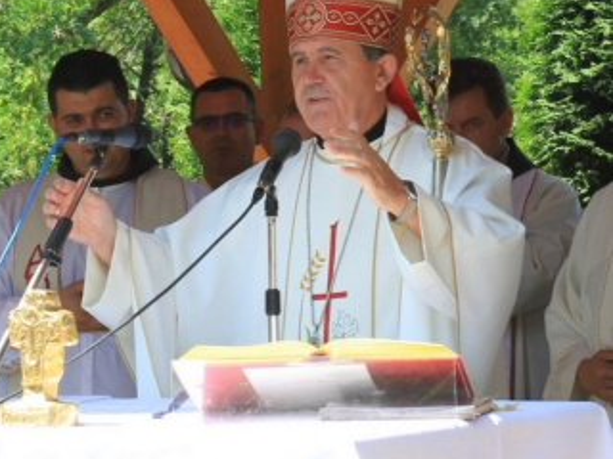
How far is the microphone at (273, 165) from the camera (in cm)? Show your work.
Edges: (287, 128), (263, 192)
Physical span parallel to the image plane ~ 13.8 cm
Span in the image = sqrt((287 - 263)**2 + (192 - 128)**2) = 68 px
Focal length ~ 2830 px
Depth = focal length * physical span / span in the image = 2830 * 13.8 / 68 = 574.3 cm
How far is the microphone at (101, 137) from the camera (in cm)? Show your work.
Edges: (62, 136), (151, 136)
Physical span parallel to the image plane ~ 17.2 cm
Span in the image = 151 - 62 = 89 px
Depth = focal length * physical span / span in the image = 2830 * 17.2 / 89 = 546.9 cm
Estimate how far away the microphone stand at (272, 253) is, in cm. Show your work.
Edges: (271, 185), (273, 342)
Physical span parallel to the image plane ~ 31.3 cm
Span in the image = sqrt((273 - 271)**2 + (342 - 185)**2) = 157 px
Depth = focal length * physical span / span in the image = 2830 * 31.3 / 157 = 564.2 cm
